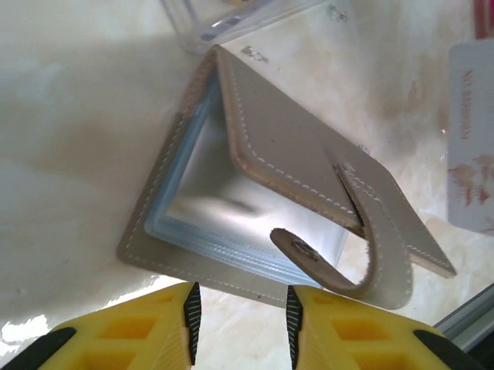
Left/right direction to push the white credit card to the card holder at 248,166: left.
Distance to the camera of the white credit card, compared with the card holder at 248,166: farther.
